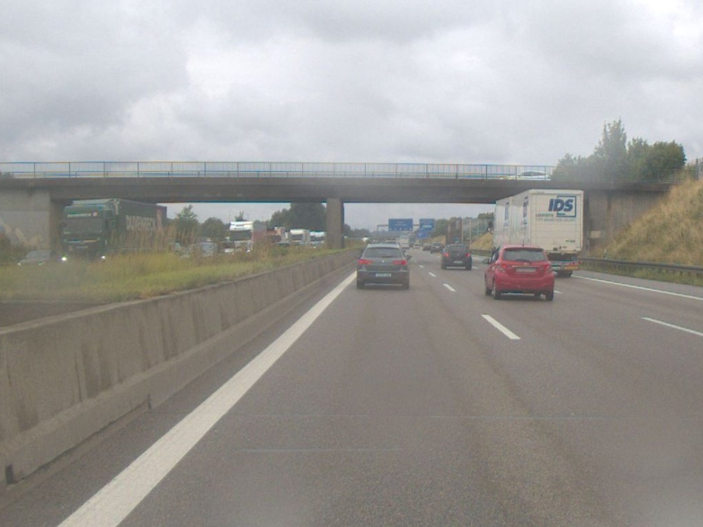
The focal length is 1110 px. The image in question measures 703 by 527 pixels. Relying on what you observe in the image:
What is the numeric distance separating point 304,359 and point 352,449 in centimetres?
670

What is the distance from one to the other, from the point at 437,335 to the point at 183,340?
7851 millimetres

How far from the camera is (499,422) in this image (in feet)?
31.8

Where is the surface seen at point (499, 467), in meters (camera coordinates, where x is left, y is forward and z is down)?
(-1.06, 7.90, 1.40)

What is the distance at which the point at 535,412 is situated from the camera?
34.0ft

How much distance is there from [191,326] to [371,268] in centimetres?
2147

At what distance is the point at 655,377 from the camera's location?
13.2 m

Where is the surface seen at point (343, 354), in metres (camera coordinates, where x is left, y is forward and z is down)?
(0.10, 15.70, 1.23)

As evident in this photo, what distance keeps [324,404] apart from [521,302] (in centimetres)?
1934

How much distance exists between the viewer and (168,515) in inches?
252

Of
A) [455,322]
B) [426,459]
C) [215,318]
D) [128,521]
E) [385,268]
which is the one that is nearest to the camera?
[128,521]

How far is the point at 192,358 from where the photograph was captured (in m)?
12.3

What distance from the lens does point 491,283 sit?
3222cm

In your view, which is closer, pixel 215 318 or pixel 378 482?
pixel 378 482

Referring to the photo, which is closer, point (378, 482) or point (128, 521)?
point (128, 521)

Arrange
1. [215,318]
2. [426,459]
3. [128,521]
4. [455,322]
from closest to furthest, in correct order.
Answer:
[128,521], [426,459], [215,318], [455,322]

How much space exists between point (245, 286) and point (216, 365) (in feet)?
13.3

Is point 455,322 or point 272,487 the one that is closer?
point 272,487

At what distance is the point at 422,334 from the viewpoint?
19.5 meters

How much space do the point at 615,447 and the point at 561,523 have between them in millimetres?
2529

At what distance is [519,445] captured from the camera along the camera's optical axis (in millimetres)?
8615

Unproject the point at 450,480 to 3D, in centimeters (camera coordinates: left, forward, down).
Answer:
(-67, 745, 139)

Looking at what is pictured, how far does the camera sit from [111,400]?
347 inches
